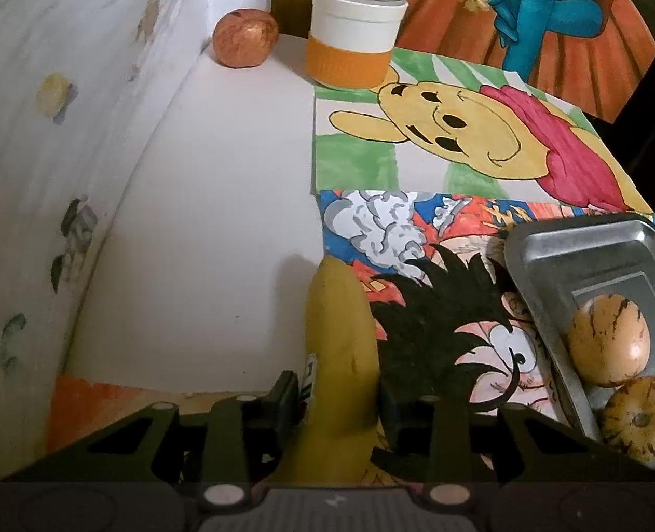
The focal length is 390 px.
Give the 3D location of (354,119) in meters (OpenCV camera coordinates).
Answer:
(0.022, -0.121, 0.302)

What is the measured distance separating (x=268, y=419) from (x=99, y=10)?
0.156m

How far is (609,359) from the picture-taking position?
156 mm

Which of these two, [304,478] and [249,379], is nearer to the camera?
[304,478]

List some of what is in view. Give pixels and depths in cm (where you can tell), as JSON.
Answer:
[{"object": "yellow banana", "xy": [340, 346], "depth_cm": 14.5}, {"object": "apple", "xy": [245, 37], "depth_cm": 30.2}, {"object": "orange band", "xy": [350, 63]}, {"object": "metal tray", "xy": [609, 252], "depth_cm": 24.8}]

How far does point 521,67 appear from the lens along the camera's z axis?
1.968 ft

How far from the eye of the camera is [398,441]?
0.103 m

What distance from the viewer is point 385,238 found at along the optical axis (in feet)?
0.743

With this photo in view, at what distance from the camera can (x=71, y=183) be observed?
0.119 metres

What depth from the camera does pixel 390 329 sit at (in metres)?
0.190

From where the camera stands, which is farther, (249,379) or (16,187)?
(249,379)

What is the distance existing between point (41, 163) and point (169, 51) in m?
0.209

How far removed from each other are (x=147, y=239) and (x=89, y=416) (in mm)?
105

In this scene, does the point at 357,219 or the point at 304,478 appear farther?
the point at 357,219

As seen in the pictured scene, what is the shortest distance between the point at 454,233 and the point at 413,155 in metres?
0.080

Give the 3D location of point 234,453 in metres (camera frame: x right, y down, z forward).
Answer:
(-0.020, 0.039, 0.073)

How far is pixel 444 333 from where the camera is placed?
7.59 inches

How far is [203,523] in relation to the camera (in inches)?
1.89
